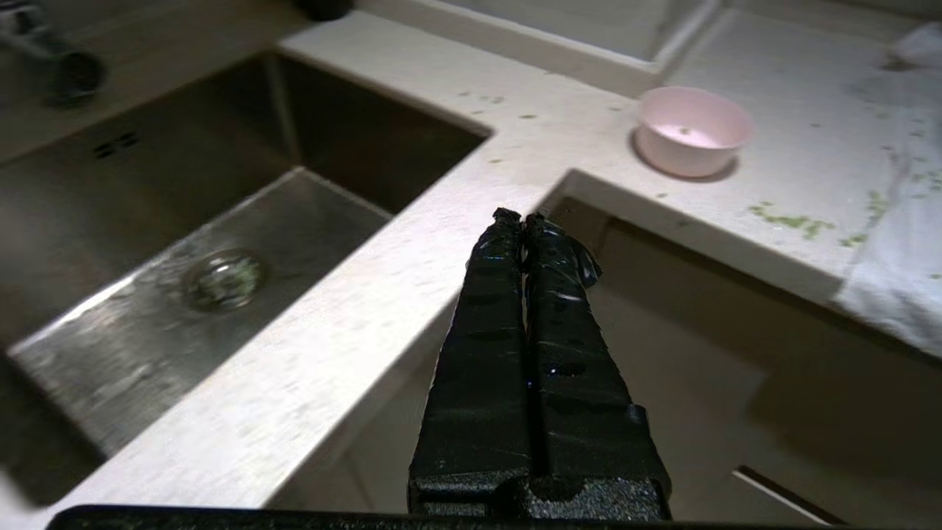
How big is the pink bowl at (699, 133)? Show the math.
Physical size ≈ 11.9 cm
Endpoints: (640, 124), (747, 141)
Apparent size = √((747 - 640)² + (141 - 124)²) = 108 px
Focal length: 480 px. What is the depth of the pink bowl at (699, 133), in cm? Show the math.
Distance = focal length × physical size / apparent size = 480 × 11.9 / 108 = 52.9 cm
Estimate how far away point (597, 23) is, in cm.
58.8
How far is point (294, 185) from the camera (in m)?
0.80
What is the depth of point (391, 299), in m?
0.39
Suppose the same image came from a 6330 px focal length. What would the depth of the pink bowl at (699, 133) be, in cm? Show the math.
Distance = focal length × physical size / apparent size = 6330 × 11.9 / 108 = 697.5 cm
